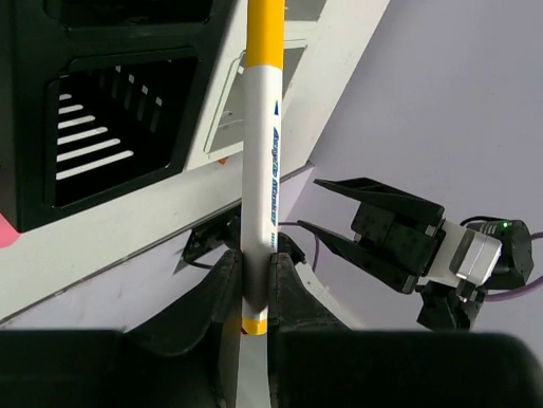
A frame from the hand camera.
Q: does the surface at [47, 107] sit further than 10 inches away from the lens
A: No.
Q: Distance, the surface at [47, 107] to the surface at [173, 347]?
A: About 5.4 inches.
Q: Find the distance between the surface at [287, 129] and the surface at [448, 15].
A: About 13.0 inches.
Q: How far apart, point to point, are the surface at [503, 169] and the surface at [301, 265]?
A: About 15.7 inches.
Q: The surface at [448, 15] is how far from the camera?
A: About 27.6 inches.
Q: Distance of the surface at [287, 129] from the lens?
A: About 28.1 inches.
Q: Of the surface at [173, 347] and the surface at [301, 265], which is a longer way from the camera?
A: The surface at [301, 265].
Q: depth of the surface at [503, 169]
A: About 28.9 inches.
